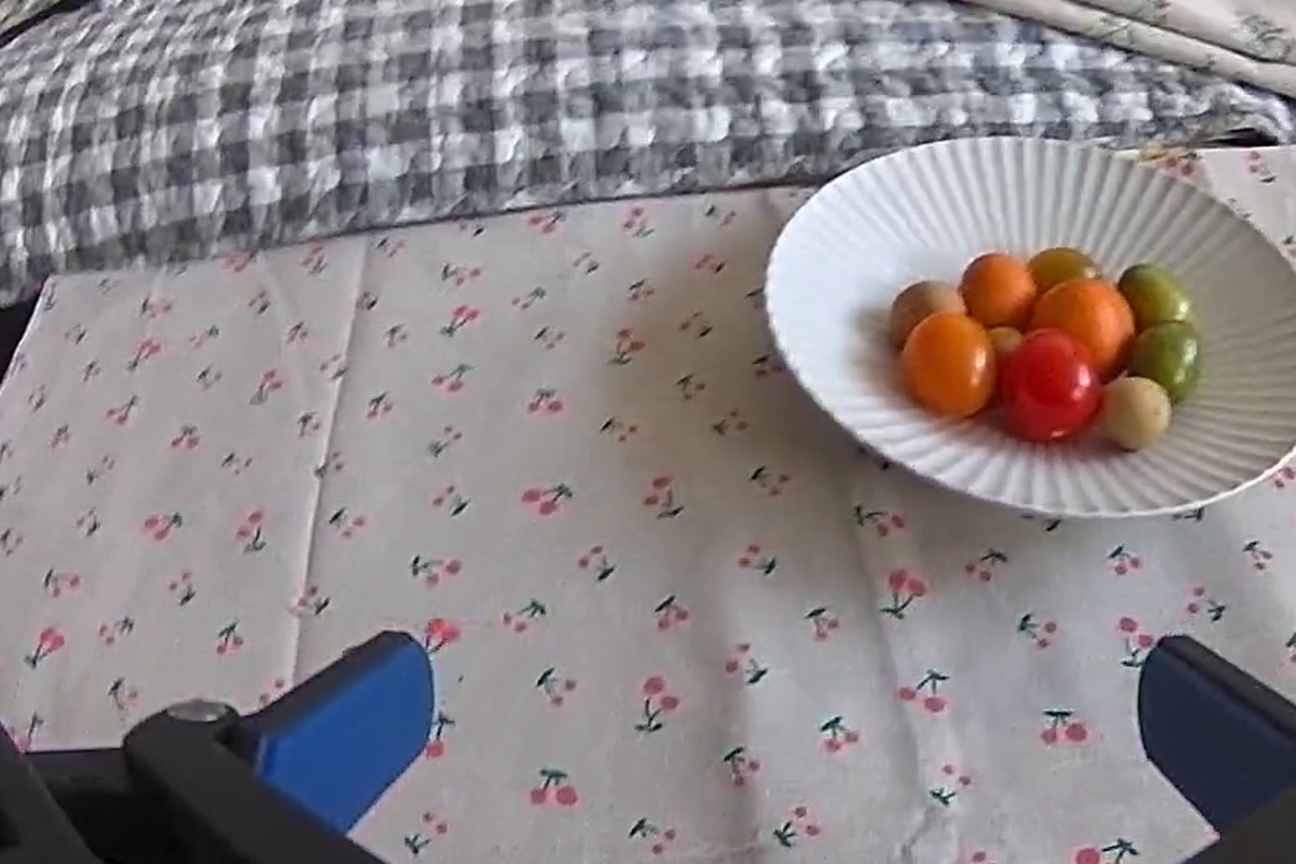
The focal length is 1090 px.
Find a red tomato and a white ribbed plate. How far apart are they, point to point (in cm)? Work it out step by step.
Red tomato: at (1046, 377), depth ~ 36.3 cm
White ribbed plate: at (916, 212), depth ~ 45.1 cm
Difference in the image plane ~ 7.8 cm
Depth difference = 45.1 - 36.3 = 8.8 cm
Straight-line distance = sqrt(difference in the image plane**2 + depth difference**2) = sqrt(7.8**2 + 8.8**2) = 11.8 cm
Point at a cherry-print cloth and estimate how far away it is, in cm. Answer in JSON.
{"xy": [754, 681], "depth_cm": 32.3}
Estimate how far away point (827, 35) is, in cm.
52.5
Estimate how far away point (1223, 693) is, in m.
0.109
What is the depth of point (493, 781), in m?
0.300
